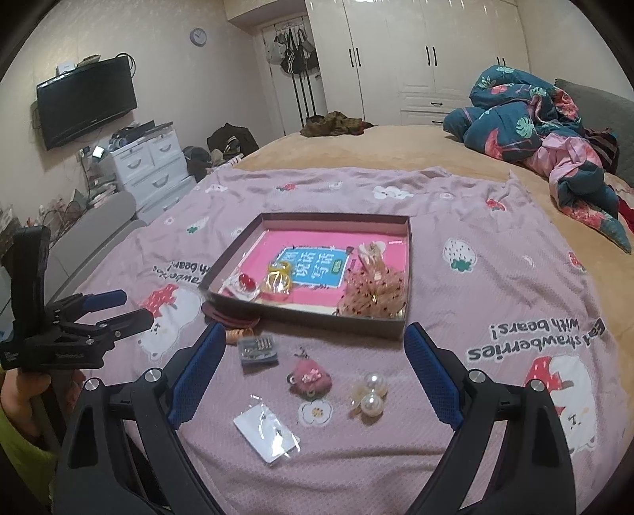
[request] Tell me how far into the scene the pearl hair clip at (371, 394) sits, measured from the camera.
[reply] 19.9 cm.
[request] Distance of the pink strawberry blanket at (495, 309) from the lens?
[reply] 25.4 cm.
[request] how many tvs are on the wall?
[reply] just one
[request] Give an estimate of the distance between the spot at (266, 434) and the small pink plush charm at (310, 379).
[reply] 7.3 cm.
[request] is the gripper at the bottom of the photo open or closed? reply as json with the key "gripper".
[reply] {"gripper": "open"}
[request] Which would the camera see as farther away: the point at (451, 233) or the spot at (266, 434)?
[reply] The point at (451, 233).
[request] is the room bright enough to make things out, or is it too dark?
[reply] it's bright enough to make things out clearly.
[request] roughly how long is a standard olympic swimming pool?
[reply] about 50 metres
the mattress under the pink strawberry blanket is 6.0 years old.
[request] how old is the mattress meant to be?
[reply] the mattress is 6.0 years old.
